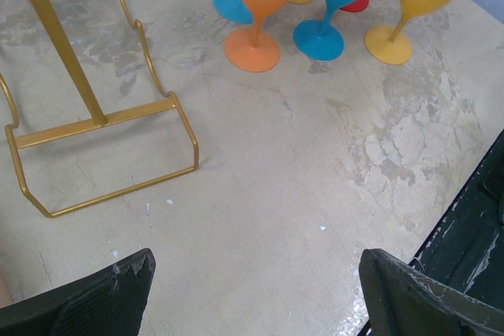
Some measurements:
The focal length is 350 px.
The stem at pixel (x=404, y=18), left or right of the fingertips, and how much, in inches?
Around 6.7 inches to the right.
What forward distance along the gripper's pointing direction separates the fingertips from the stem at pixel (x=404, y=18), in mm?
I'd say 404 millimeters.
